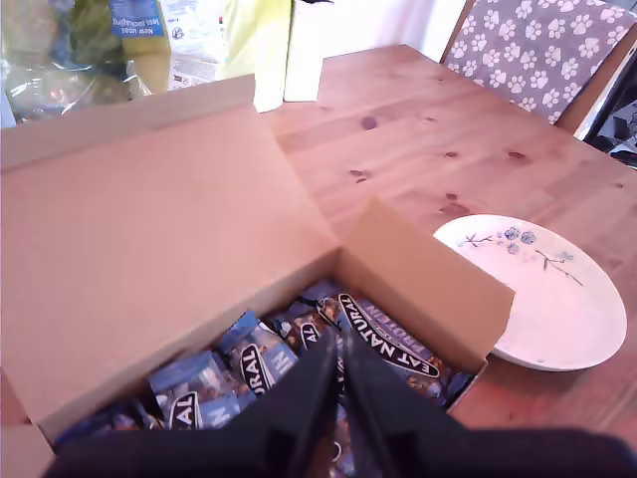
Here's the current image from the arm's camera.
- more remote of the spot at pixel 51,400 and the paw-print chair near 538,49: paw-print chair near 538,49
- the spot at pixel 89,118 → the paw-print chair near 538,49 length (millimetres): 820
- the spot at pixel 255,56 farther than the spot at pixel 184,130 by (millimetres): 284
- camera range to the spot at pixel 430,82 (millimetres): 850
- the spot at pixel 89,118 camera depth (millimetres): 285
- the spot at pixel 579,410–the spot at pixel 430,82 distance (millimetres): 643
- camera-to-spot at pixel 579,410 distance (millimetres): 390
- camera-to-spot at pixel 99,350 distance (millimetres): 263
